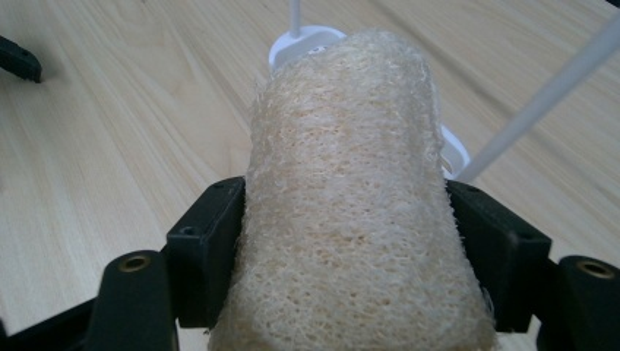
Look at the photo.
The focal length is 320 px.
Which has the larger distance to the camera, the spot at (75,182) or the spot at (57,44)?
the spot at (57,44)

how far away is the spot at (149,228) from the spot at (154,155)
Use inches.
about 2.0 inches

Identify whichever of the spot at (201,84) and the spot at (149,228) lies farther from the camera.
the spot at (201,84)

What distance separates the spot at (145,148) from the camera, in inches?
about 8.3 inches

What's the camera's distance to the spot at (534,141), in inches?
about 8.8 inches

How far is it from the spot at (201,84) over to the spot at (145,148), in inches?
about 2.5 inches

